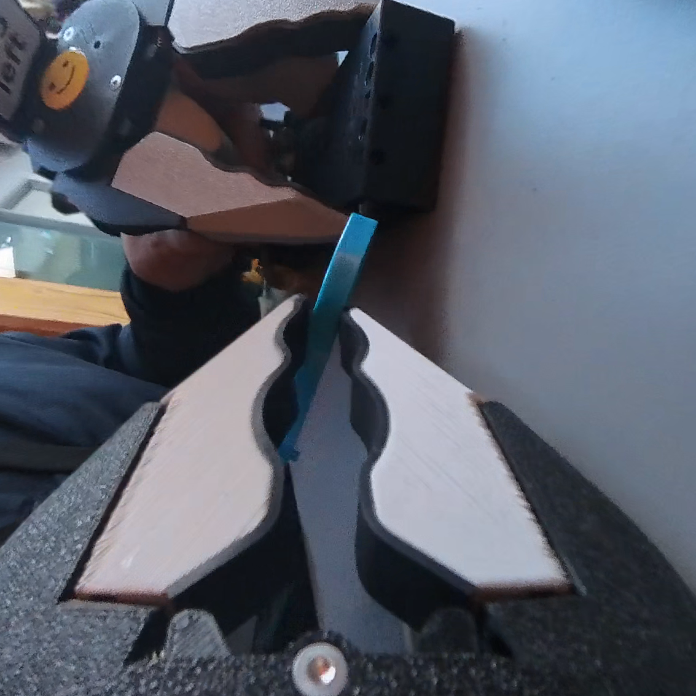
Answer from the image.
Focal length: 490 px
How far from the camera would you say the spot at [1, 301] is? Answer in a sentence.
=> Its depth is about 91.6 centimetres.
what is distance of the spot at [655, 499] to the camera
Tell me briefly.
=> 7.7 centimetres or so.
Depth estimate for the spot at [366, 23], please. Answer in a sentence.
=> Its depth is about 16.1 centimetres.
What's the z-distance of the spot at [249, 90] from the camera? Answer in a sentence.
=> It's roughly 20.6 centimetres from the lens.
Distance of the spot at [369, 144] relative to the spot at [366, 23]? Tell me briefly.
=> Roughly 4.9 centimetres.
